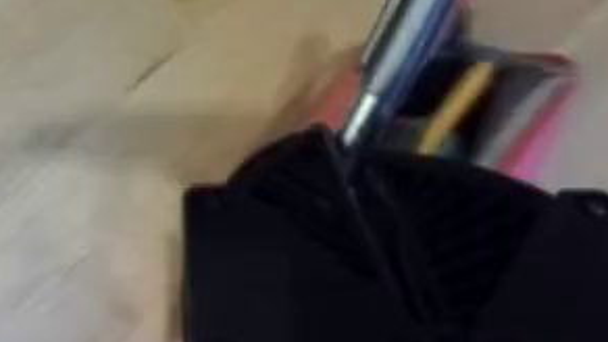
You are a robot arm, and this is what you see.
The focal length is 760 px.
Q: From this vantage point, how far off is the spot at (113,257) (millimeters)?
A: 377 millimeters
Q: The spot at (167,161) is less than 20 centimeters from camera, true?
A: no
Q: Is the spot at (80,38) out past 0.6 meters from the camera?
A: no
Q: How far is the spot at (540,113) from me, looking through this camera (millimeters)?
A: 337 millimeters
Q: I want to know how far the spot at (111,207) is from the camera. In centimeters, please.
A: 37.9 centimeters
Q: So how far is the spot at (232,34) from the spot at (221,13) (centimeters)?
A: 1.3 centimeters
